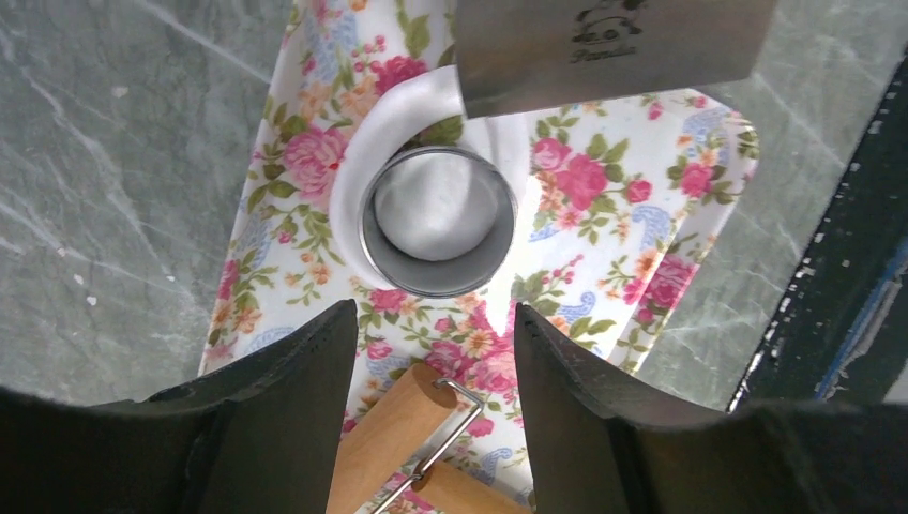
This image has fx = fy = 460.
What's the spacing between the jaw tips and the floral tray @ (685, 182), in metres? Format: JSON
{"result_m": 0.157}
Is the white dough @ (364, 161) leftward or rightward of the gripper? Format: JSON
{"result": "left"}
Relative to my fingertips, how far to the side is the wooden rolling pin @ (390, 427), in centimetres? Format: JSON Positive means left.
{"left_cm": 2.4}
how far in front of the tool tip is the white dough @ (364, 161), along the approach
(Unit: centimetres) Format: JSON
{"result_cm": 6.7}
